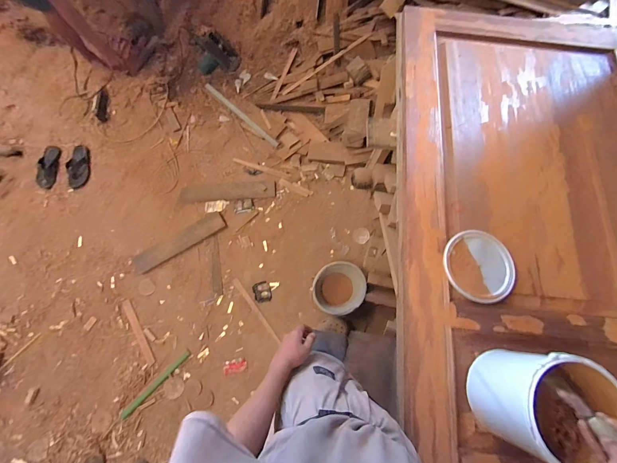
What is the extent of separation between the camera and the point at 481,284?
71.4cm

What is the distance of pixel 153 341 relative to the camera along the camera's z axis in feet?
4.933

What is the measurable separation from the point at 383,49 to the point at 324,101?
44.9 cm

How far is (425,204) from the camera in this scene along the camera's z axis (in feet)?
2.535

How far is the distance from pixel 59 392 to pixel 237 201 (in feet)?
4.291

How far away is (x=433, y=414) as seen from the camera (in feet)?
2.064

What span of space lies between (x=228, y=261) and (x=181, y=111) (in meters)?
1.089

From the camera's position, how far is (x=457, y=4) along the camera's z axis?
4.130 feet

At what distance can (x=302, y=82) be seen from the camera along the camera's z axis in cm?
184.1

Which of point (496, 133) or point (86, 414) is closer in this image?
point (496, 133)

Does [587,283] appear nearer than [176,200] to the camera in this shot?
Yes

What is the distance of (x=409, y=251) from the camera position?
73.8 cm

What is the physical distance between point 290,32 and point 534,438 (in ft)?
7.307

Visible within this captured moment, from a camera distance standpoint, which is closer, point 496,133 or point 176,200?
point 496,133

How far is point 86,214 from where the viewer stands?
172.3cm

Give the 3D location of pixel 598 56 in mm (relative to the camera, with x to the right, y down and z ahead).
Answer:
(996, -599, 993)

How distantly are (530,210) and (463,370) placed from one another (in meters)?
0.475

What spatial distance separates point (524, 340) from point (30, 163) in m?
2.620

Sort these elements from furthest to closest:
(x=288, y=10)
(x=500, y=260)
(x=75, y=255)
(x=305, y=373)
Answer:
(x=288, y=10)
(x=75, y=255)
(x=500, y=260)
(x=305, y=373)

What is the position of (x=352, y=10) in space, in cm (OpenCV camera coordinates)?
(26.9, -135.7, 178.1)

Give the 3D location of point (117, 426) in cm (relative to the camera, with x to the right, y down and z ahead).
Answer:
(-92.3, 94.2, 140.1)

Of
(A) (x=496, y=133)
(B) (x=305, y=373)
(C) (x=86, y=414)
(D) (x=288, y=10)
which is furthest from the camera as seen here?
(D) (x=288, y=10)

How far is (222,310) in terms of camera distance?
1.551m
